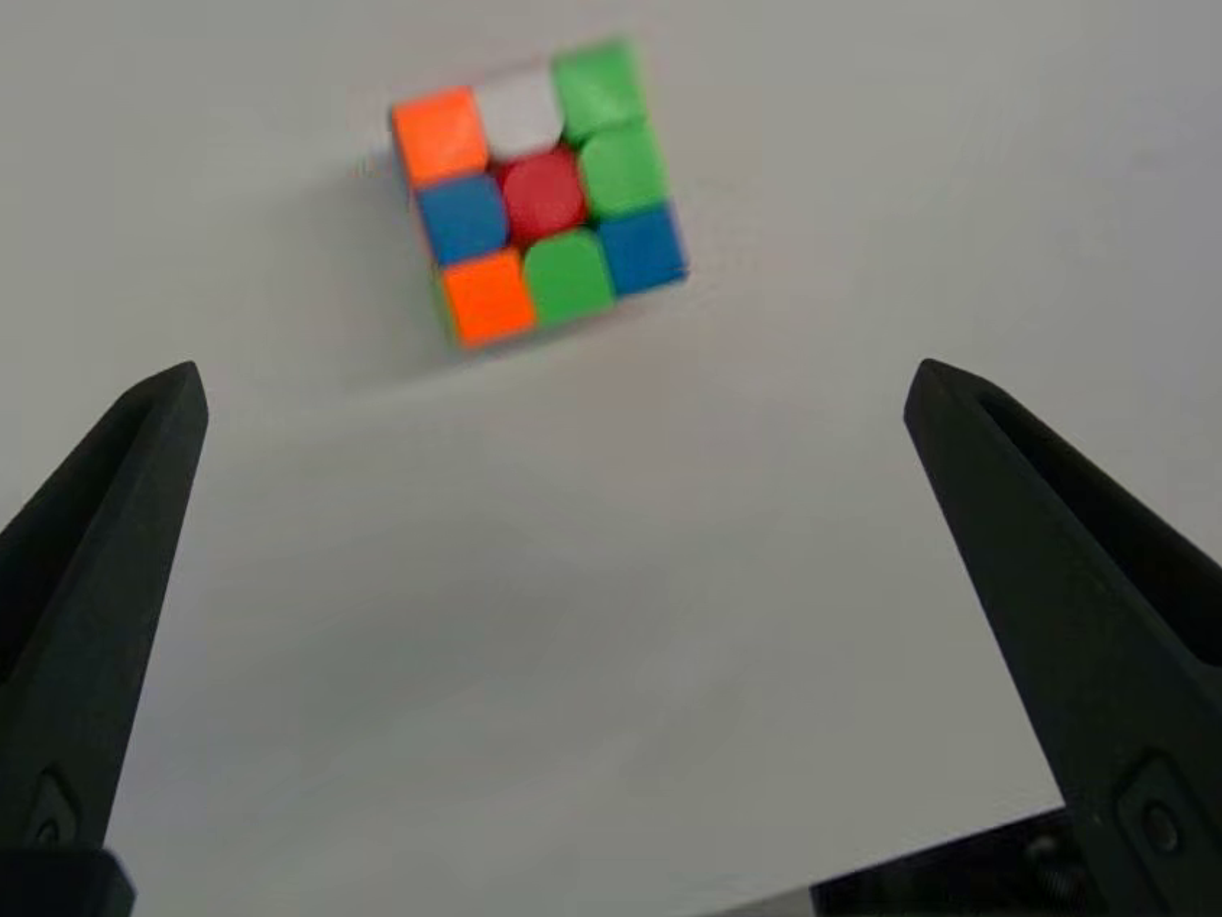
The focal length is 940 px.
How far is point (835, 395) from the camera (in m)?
0.28
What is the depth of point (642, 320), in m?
0.27
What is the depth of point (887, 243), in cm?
27.4
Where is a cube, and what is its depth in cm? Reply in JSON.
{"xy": [525, 148], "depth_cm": 20.4}
